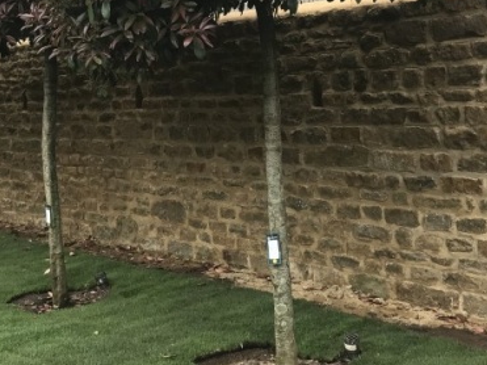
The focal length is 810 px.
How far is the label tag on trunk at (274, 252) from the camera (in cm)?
498.4
